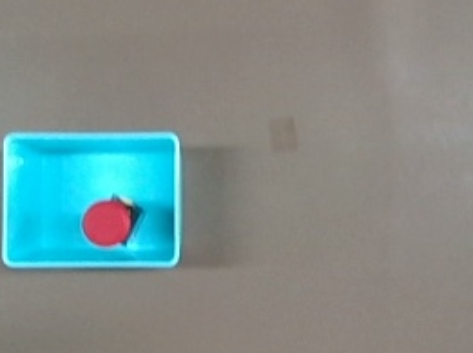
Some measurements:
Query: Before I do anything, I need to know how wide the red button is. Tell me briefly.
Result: Somewhere near 1.6 inches.
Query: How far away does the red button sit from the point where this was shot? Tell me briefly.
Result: Its depth is about 21.9 inches.
